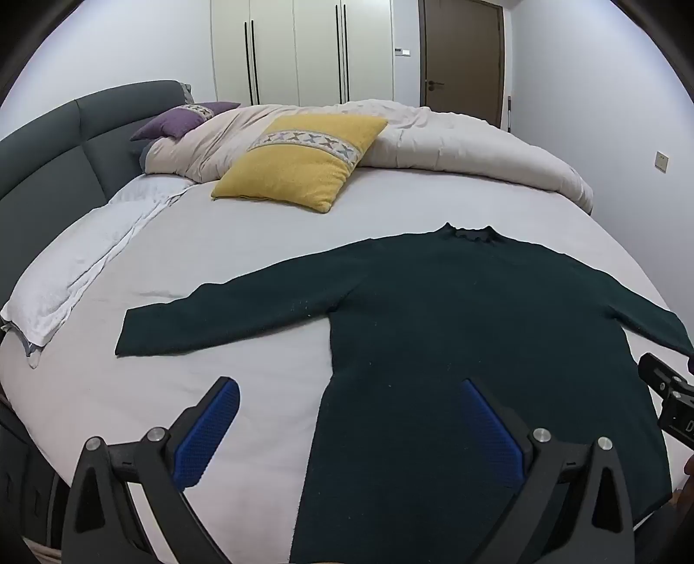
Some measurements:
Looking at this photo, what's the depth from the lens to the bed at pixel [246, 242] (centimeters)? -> Around 49.9 cm.
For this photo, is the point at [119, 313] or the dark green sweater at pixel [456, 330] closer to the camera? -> Should be the dark green sweater at pixel [456, 330].
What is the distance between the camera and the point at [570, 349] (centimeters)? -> About 25.9 cm from the camera.
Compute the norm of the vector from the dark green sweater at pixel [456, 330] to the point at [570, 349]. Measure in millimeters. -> Roughly 176 mm in a straight line.
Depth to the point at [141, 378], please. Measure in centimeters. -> Roughly 26.7 cm.
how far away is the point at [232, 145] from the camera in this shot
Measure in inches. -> Depth: 33.4 in.
